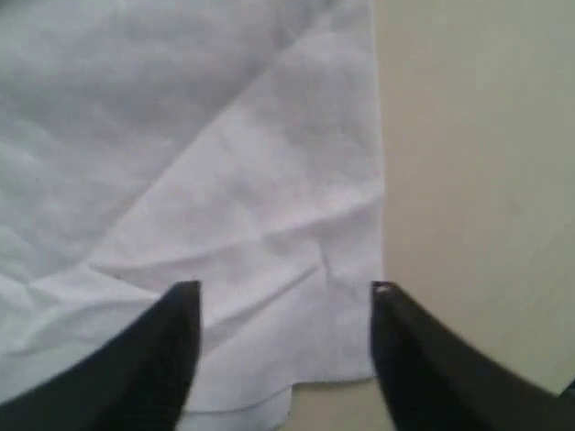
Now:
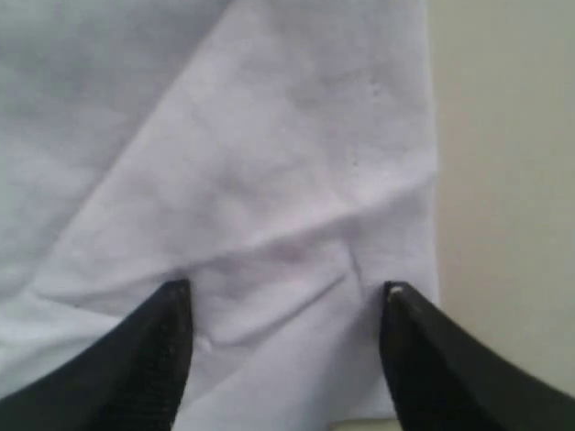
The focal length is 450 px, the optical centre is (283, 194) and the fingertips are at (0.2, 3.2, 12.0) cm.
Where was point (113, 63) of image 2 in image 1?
[168, 105]
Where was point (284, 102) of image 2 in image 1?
[283, 140]
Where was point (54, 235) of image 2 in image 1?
[108, 222]
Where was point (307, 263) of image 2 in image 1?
[291, 255]
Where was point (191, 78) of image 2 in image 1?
[223, 120]
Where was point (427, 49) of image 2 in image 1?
[380, 114]
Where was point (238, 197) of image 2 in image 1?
[246, 204]
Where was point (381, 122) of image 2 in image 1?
[347, 158]
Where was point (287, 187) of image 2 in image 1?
[281, 198]
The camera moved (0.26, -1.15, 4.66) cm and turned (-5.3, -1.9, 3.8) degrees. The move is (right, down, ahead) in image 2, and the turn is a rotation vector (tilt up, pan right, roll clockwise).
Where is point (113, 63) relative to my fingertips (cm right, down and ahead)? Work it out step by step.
Match in image 1: (168, 105)
Lens distortion: small
With the camera's turn undone = (168, 105) rotated by (5.3, 1.9, -3.8) degrees = (174, 69)
Disparity in x = 174 - 113 = 61 px
Pixels from centre = 174 - 283 = -109 px
Depth = (focal length * move right - pixels from centre * move ahead) / disparity = (450 * 0.26 - (-109) * 4.66) / 61 = (117 - (-507.94)) / 61 = 624.94 / 61 = 10.2 cm
Right of the camera = (x - centre x) * depth / focal length = (113 - 283) * 10.2 / 450 = -3.9 cm
Down from the camera = (y - centre y) * depth / focal length = (63 - 194) * 10.2 / 450 = -3.0 cm
Offset = (right, down, depth) - fingertips = (-3.9, -3.0, 10.2) - (0.2, 3.2, 12.0) = (-4.1, -6.2, -1.8) cm
Is that point where the fingertips would close? no
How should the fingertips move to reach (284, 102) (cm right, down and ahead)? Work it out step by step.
Match in image 1: (283, 140)
Lens distortion: small
With the camera's turn undone = (283, 140) rotated by (5.3, 1.9, -3.8) degrees = (293, 97)
Disparity in x = 293 - 284 = 9 px, too small to triangulate
Depth by eye ≈ 10.6 cm
Right of the camera = (x - centre x) * depth / focal length = (284 - 283) * 10.6 / 450 = 0.0 cm
Down from the camera = (y - centre y) * depth / focal length = (102 - 194) * 10.6 / 450 = -2.2 cm
Offset = (right, down, depth) - fingertips = (0.0, -2.2, 10.6) - (0.2, 3.2, 12.0) = (-0.2, -5.4, -1.4) cm
Is that point where the fingertips would close? no
